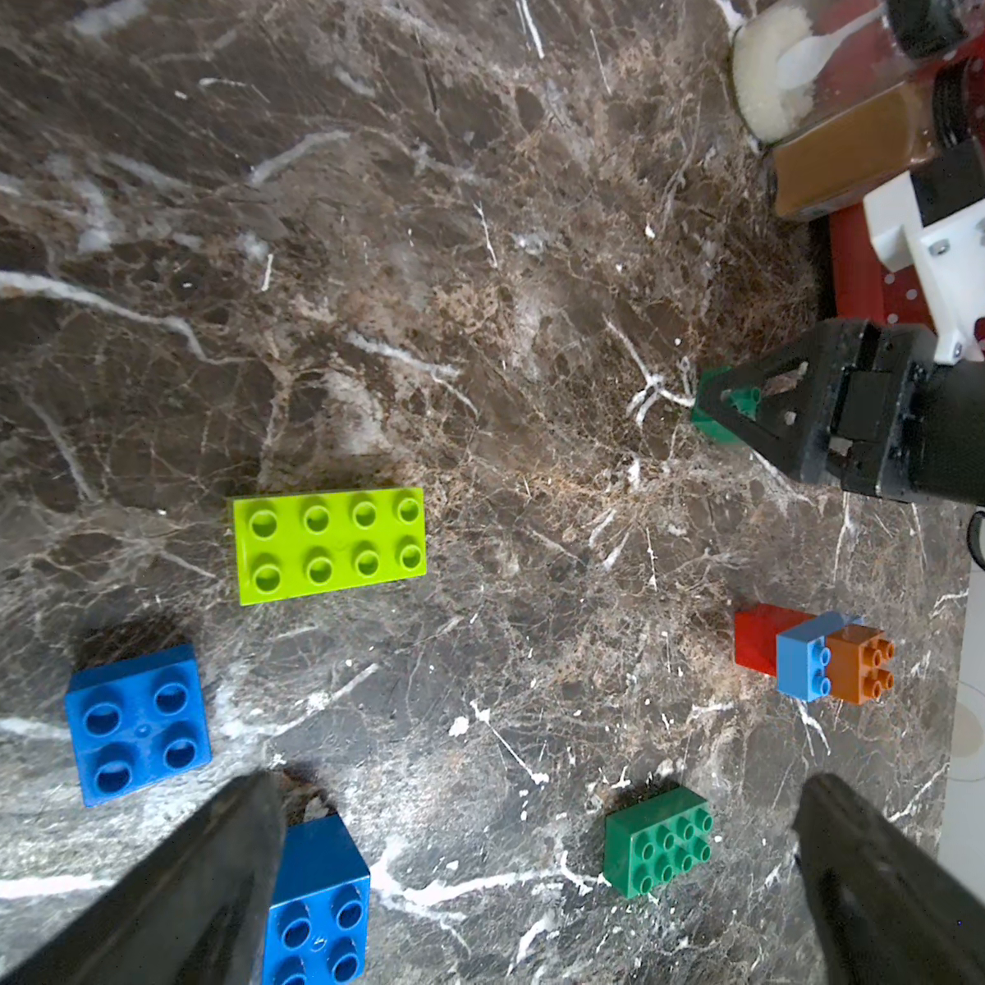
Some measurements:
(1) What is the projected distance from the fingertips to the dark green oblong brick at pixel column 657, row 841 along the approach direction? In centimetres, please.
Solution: roughly 12.1 cm
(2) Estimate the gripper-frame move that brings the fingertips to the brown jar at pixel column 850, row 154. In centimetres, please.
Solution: right by 18.5 cm; up by 10.7 cm; forward by 30.4 cm
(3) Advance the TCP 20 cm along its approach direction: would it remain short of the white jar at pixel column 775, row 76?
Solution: yep
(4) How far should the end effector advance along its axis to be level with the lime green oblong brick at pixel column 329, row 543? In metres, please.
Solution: roughly 0.098 m
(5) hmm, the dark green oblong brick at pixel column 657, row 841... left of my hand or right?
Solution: right
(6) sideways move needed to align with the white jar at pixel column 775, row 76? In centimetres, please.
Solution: right by 14.2 cm
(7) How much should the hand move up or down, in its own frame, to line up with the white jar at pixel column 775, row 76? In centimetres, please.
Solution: up by 14.5 cm
